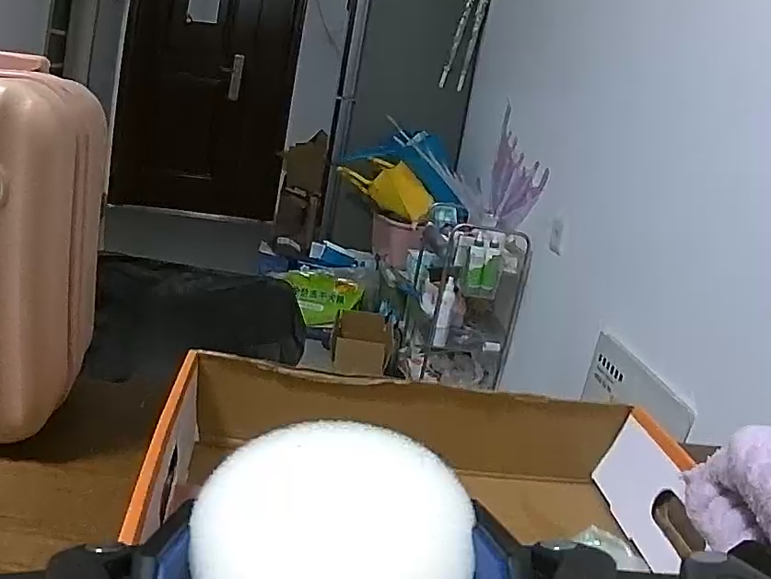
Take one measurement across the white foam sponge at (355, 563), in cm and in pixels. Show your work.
Physical span ≈ 5.3 cm
Endpoints: (188, 563), (477, 563)
Apparent span = 477 − 188 = 289 px
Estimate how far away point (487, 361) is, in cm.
212.7
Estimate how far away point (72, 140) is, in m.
0.38
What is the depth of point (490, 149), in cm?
248.7
